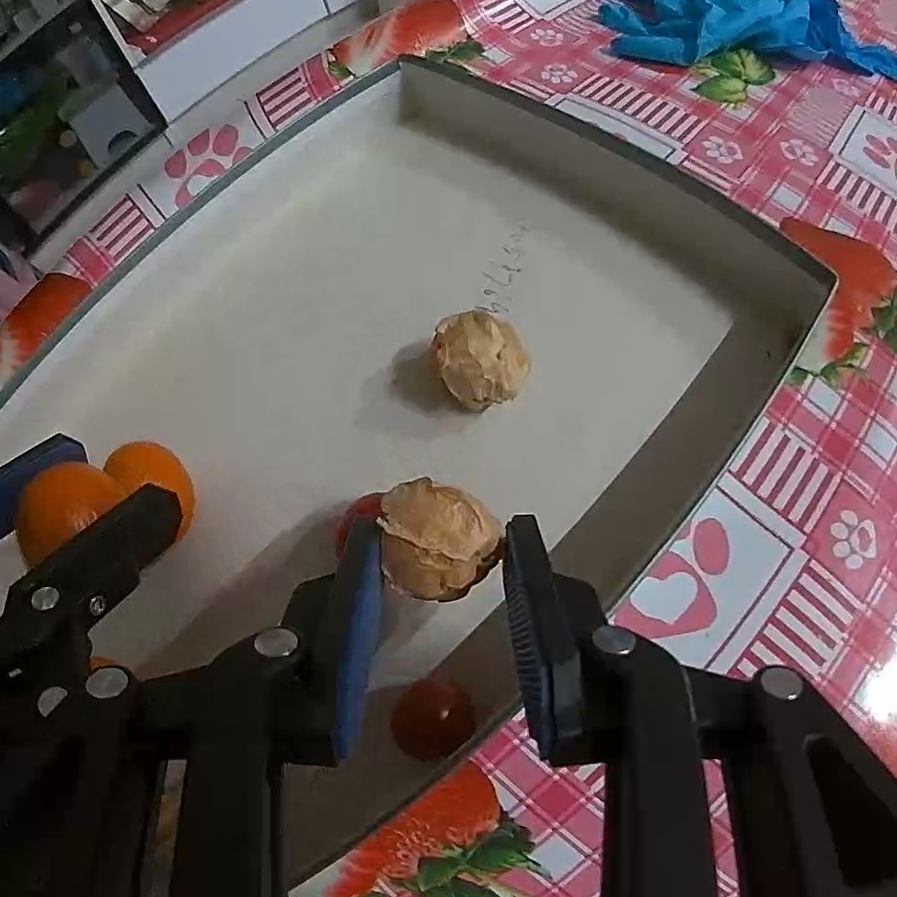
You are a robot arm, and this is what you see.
The wrinkled tan walnut-like fruit at pixel [477, 351] measures 2.6 cm across.
The cherry tomato at pixel [431, 721] is at a depth of 12.6 cm.
Of the tray at pixel [262, 339] and the wrinkled tan walnut-like fruit at pixel [477, 351], the shallower in depth is the wrinkled tan walnut-like fruit.
